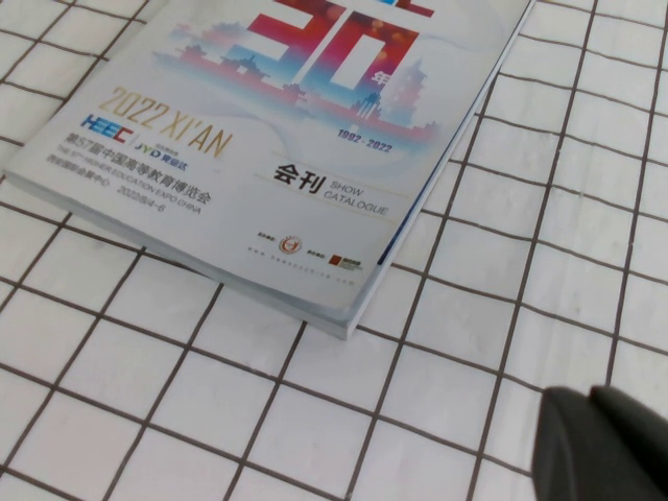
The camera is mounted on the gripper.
### What distance separates the point at (191, 383) from the camera? Give it in cm. Tell me briefly.
Looks like 30.8 centimetres.

### Is the point at (488, 135) farther from the camera than the point at (223, 459), or is it the other way around? Tell me briefly.
the point at (488, 135)

### Using depth, how far is the point at (583, 251) from the point at (627, 147)? Give it in cm. Tell me briefly.
roughly 8.7 centimetres

### How far does the point at (134, 82) lie from the point of view of this shot? Give it in cm. Answer in a sentence.
It's 39.8 centimetres away.

### Could you tell me how far apart the point at (134, 82) and the point at (143, 421) really are? Give it in cm. Tell me briefly.
Roughly 21.7 centimetres.

### how far away is the point at (627, 147) from the camera in this shot
Give it in cm. Tell me briefly.
Looks like 38.8 centimetres.

### Measure the straight-line distance from the point at (223, 459) to the point at (191, 383). Give it in cm. Tell me briefly.
4.1 centimetres or so.

### Would you say the point at (583, 251) sits under 59 centimetres away from the camera? True or false?
True.

